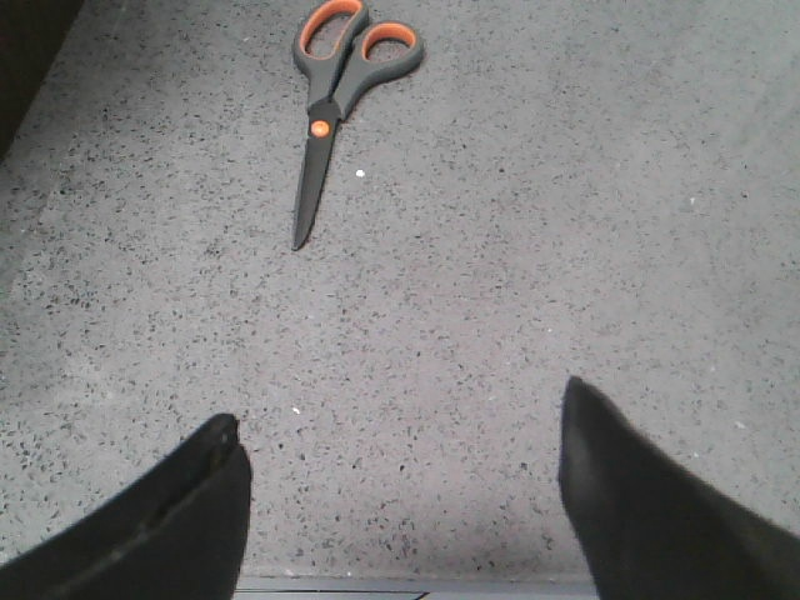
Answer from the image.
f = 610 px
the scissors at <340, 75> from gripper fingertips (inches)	12.0
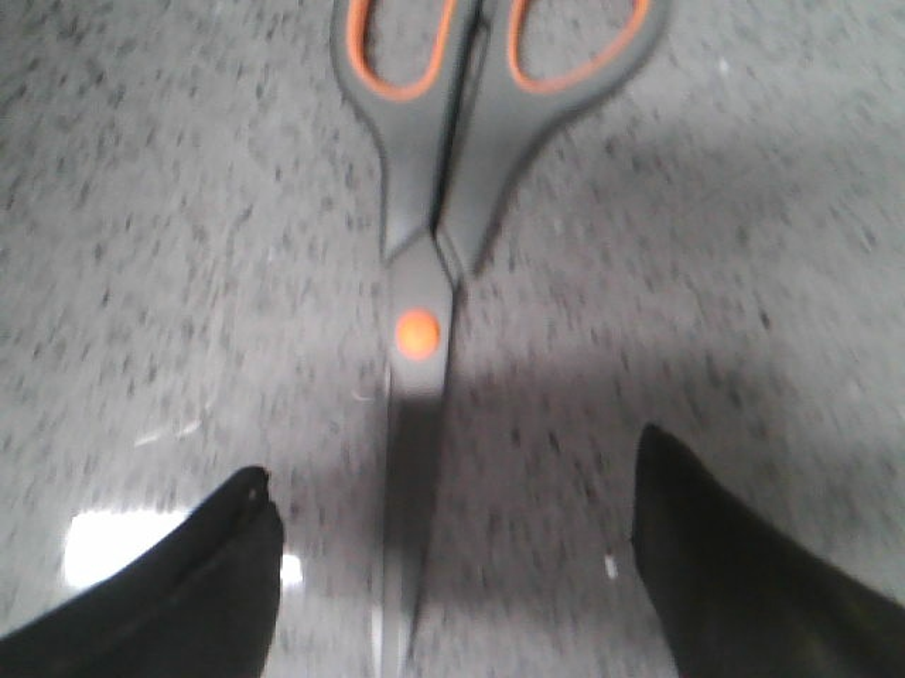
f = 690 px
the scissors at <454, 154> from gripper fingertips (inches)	3.5
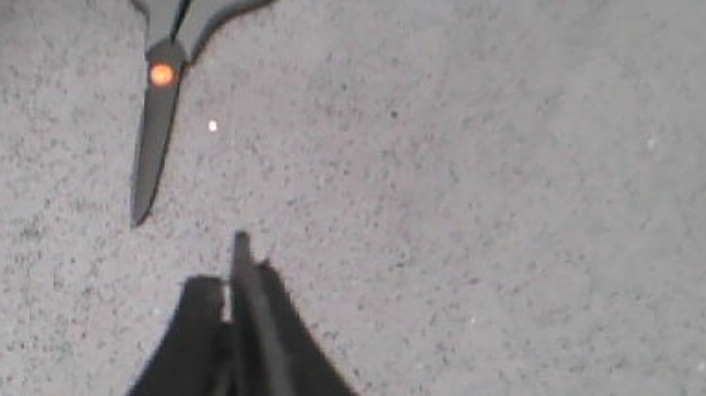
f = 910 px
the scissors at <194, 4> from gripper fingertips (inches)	13.1
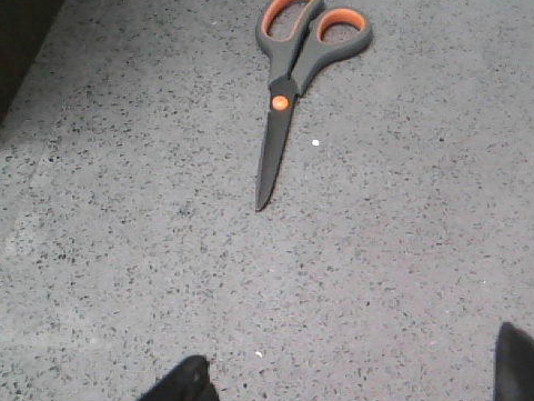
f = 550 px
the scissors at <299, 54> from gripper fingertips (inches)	11.9
